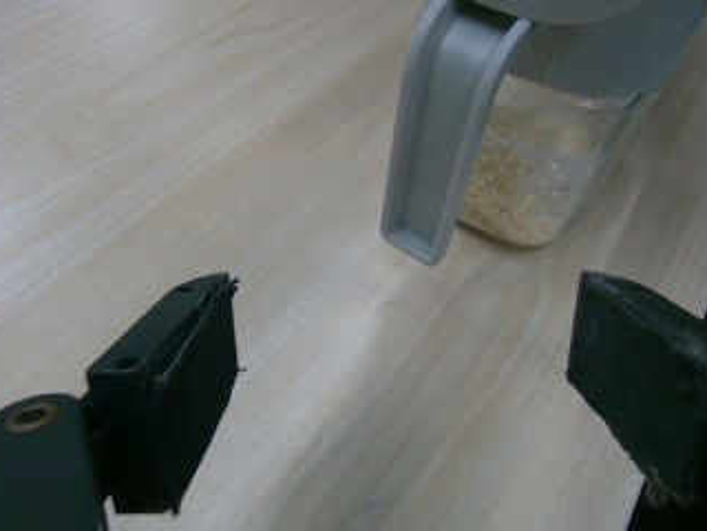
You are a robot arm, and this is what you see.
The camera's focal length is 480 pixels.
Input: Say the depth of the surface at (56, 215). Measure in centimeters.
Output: The camera is 18.9 centimeters from the surface at (56, 215).
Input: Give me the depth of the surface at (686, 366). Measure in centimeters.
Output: About 6.7 centimeters from the camera.
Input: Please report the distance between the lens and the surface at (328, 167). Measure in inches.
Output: Roughly 8.2 inches.
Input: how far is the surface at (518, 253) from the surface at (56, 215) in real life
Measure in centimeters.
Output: Somewhere around 18.1 centimeters.
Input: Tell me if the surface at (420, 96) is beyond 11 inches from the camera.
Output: no
